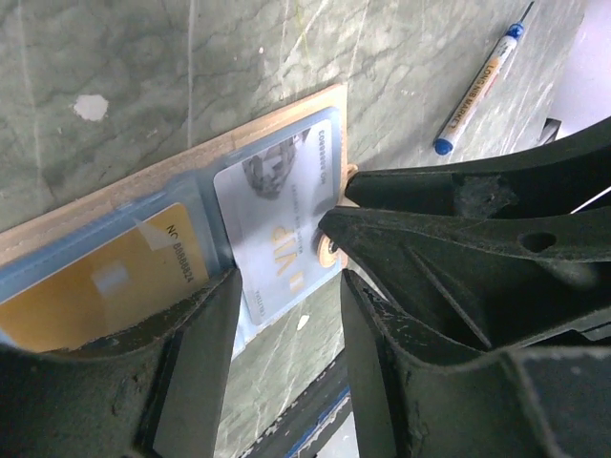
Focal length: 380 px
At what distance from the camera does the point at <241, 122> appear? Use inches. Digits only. 5.0
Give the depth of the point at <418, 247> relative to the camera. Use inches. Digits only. 5.5
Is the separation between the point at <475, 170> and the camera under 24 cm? Yes
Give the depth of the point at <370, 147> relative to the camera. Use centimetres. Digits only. 19.1
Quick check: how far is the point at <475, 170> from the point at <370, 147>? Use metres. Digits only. 0.058
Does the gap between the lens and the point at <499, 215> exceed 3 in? Yes
